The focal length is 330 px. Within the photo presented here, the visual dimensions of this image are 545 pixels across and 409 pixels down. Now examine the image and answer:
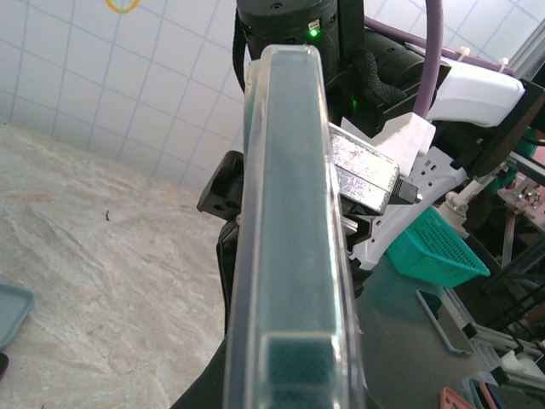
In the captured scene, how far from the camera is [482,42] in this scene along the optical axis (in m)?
0.676

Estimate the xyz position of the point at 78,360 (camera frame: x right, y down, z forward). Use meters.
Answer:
(-0.206, 0.165, 0.353)

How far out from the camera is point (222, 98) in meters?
0.690

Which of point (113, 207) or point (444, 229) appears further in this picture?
point (444, 229)

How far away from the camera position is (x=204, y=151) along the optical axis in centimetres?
75.0

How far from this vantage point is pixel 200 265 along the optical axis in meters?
0.556

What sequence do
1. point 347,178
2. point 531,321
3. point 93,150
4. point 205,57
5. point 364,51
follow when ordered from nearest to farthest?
point 347,178, point 364,51, point 205,57, point 93,150, point 531,321

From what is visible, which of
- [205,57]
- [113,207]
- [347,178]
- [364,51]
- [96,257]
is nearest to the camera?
[347,178]

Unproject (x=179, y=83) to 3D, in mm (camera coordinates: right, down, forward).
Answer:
(-185, -246, 666)

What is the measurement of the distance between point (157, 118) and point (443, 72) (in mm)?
572

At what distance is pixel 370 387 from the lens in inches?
20.43

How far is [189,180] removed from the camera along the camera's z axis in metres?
0.785

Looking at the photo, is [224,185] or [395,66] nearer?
[224,185]

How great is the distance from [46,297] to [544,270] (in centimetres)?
317.4

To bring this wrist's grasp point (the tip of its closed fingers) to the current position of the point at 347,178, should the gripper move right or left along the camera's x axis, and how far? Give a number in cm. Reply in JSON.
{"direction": "right", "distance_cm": 2.8}

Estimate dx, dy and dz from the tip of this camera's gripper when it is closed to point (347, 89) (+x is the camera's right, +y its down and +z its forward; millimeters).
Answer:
(53, -117, 145)

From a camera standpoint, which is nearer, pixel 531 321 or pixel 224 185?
pixel 224 185

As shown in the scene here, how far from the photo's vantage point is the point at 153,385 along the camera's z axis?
1.214 ft

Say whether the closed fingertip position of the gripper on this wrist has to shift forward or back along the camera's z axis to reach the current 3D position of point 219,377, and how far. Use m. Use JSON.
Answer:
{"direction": "back", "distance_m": 0.038}

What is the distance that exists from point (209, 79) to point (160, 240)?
0.336 metres

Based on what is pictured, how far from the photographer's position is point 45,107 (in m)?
0.668

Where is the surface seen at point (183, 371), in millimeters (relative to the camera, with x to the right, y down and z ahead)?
(-106, 199, 400)

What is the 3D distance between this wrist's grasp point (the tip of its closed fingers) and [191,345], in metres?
0.382

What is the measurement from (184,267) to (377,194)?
1.490 ft

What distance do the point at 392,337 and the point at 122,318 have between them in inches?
19.39

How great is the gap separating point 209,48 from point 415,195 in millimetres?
606

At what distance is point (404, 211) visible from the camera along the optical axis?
1.525 ft
